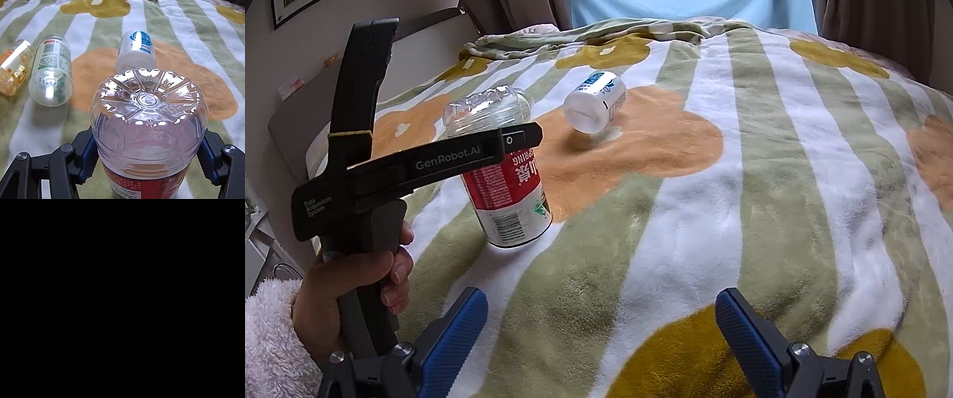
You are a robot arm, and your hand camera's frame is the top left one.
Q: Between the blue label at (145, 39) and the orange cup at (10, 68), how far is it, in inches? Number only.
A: 8.7
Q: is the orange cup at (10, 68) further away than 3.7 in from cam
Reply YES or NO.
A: YES
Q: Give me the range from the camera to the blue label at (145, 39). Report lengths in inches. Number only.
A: 9.8
